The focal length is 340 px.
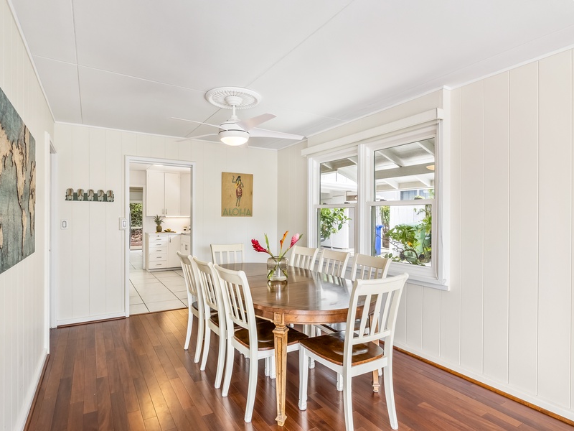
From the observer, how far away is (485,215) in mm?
2719

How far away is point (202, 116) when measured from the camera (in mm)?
3750

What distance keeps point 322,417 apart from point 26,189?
7.60 feet

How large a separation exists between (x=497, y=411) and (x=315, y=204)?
2917 mm

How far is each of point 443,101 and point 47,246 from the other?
3701mm

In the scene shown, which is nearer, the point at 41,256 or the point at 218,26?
the point at 218,26

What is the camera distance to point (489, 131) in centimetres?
269

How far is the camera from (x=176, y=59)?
240cm

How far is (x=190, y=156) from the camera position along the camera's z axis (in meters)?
4.82

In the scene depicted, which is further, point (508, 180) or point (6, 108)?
point (508, 180)

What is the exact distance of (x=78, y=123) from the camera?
4.02m

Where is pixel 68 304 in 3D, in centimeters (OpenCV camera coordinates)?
(-259, 105, 403)

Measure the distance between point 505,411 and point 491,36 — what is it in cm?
243

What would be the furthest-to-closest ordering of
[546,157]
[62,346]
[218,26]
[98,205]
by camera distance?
1. [98,205]
2. [62,346]
3. [546,157]
4. [218,26]

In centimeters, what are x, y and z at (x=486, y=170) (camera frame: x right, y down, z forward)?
(155, -35, 271)

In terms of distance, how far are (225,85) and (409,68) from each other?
4.76ft

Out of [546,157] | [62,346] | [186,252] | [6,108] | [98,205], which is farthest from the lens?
[186,252]

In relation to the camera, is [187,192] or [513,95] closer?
[513,95]

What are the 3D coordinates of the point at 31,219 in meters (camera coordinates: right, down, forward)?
(-1.66, 0.03, 2.20)

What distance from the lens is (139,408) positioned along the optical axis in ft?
7.53

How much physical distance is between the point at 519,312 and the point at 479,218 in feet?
2.42

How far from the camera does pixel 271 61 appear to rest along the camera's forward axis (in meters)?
2.44

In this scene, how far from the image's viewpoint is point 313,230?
15.2 ft
